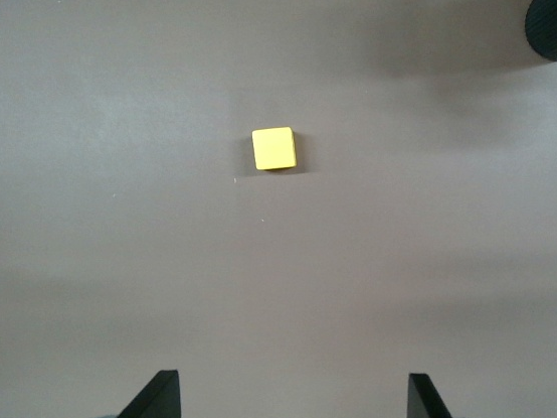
lateral correction for the yellow block seen at [274, 151] = Left.
the yellow block seen at [274, 151] axial distance ahead of gripper = 34.5 cm.
